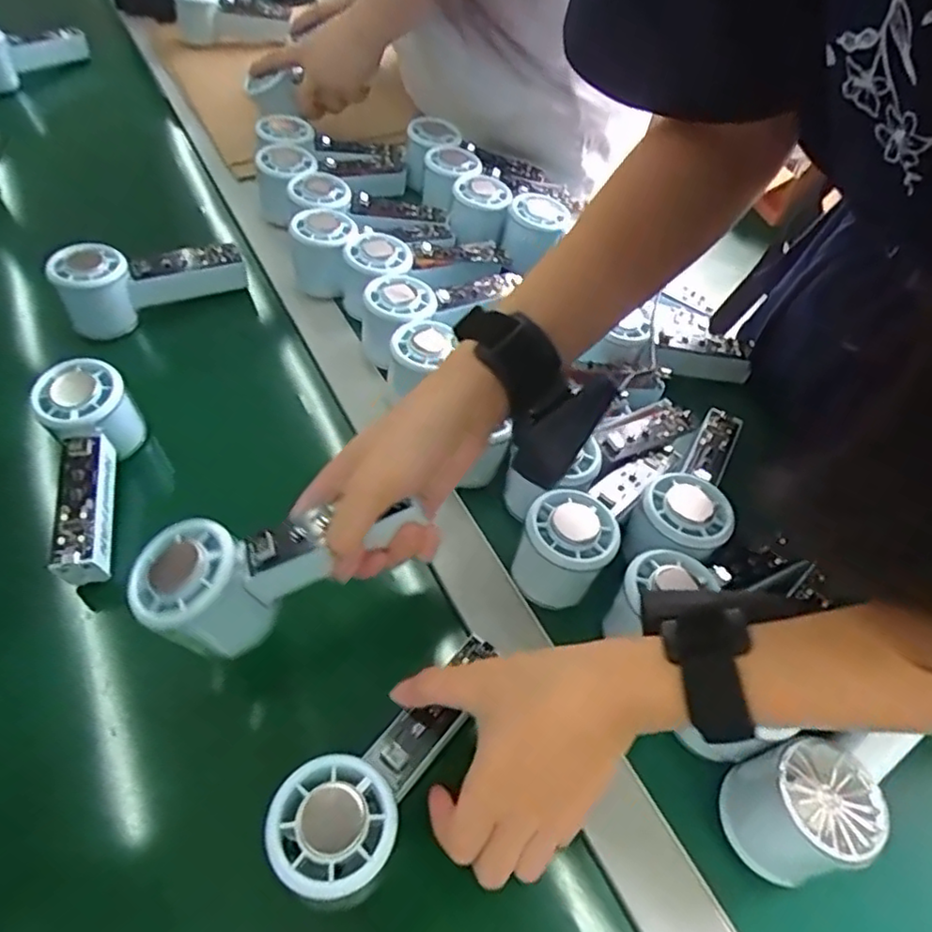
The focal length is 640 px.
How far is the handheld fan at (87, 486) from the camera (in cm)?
43.7
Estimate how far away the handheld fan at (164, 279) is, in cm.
55.5
